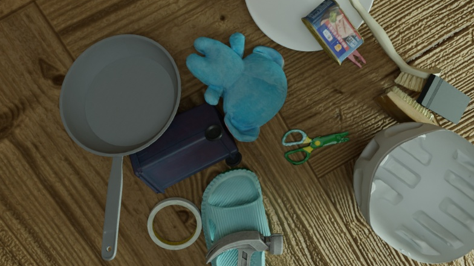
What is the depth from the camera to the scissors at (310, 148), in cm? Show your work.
Opposite edges: (281, 139), (349, 139)
Actual size across the line of sight: about 12.4 cm
Size in pixels = 349 - 281 = 68 px
Focal length: about 550 px
Depth = focal length * actual size / size in pixels = 550 * 12.4 / 68 = 100.3 cm
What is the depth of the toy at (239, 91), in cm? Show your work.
Opposite edges: (239, 32), (240, 141)
Actual size across the line of sight: about 18.0 cm
Size in pixels = sqrt((240 - 239)^2 + (141 - 32)^2) = 109 px
Depth = focal length * actual size / size in pixels = 550 * 18.0 / 109 = 90.8 cm
